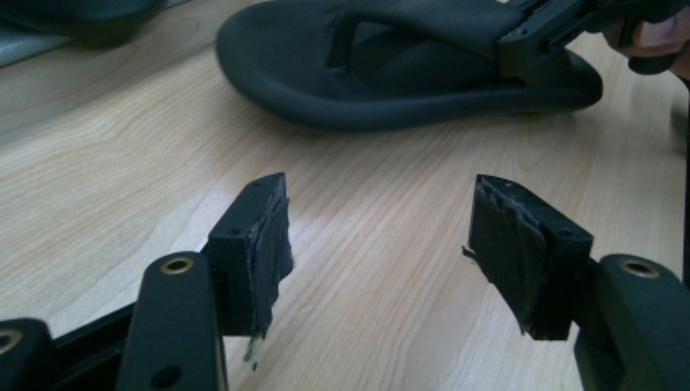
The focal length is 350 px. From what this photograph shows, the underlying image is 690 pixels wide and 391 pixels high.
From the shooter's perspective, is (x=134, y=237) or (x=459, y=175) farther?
(x=459, y=175)

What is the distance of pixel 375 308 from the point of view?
0.162m

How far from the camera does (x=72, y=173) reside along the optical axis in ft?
0.498

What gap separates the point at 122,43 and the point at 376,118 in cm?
14.8

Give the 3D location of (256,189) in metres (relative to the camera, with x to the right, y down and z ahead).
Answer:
(-0.023, -0.002, 0.092)

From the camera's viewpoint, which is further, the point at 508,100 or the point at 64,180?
the point at 508,100

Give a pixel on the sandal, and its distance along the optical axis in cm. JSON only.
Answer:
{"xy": [391, 74], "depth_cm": 19.0}

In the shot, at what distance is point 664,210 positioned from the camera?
0.267m

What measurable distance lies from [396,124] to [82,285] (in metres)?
0.149

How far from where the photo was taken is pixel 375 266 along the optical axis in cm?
17.3

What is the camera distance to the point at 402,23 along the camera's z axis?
16.7cm

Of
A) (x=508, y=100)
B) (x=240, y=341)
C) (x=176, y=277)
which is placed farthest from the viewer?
(x=508, y=100)

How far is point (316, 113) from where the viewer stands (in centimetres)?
16.1

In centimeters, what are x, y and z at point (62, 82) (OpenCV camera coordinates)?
(-13.9, -5.6, 17.2)

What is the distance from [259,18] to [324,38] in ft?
0.119

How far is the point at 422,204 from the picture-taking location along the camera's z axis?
20.0cm

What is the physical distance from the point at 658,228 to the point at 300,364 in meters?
0.272

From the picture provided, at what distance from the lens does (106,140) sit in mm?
164
